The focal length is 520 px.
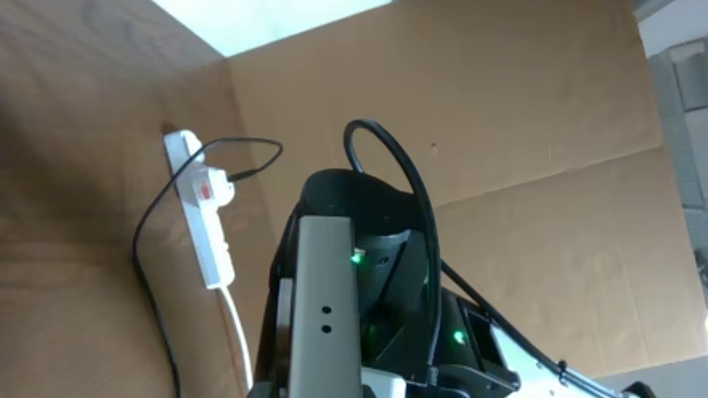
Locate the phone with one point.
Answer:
[325,357]

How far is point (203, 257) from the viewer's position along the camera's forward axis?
25.77 inches

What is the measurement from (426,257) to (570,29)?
2.873 feet

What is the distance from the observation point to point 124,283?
0.47 m

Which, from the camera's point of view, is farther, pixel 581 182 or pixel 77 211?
pixel 581 182

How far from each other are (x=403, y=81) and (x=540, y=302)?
0.50 meters

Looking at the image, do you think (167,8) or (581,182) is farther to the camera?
(581,182)

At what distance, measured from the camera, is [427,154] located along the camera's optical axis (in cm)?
102.7

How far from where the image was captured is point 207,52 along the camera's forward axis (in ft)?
3.19

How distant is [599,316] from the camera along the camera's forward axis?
1.00 meters

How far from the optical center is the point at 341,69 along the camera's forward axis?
1042 mm

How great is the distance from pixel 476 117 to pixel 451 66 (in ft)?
0.35

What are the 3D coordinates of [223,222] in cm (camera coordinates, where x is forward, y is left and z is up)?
(79.8, 20.2, -3.7)

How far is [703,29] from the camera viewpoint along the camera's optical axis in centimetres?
266.9

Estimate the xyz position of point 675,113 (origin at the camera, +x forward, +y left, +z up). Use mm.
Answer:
(3178, -1886, 501)

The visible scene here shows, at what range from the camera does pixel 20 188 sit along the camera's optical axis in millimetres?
371

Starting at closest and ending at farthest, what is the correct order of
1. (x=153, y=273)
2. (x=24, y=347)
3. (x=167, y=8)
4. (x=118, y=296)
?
(x=24, y=347) → (x=118, y=296) → (x=153, y=273) → (x=167, y=8)

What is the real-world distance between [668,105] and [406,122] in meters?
2.81
